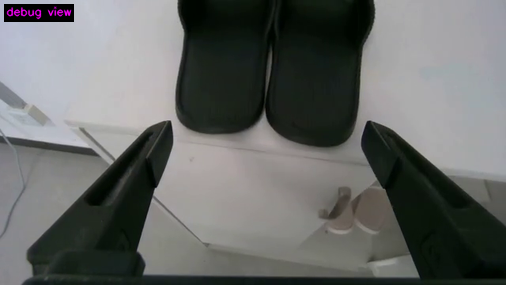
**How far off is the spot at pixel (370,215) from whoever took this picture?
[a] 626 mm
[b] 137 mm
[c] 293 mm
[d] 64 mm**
a

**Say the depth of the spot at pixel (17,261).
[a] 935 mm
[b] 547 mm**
a

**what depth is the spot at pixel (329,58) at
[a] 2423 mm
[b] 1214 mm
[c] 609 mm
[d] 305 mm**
d

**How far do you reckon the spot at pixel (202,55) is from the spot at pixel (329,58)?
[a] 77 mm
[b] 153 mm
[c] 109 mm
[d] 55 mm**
b

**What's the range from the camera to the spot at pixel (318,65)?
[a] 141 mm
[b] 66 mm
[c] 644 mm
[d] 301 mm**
d

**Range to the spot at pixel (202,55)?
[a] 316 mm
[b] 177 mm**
a

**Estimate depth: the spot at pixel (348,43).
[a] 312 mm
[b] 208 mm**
a

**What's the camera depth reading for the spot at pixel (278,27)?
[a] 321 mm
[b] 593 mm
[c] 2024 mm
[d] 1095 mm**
a

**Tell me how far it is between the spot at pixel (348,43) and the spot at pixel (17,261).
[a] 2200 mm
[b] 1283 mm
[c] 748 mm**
b

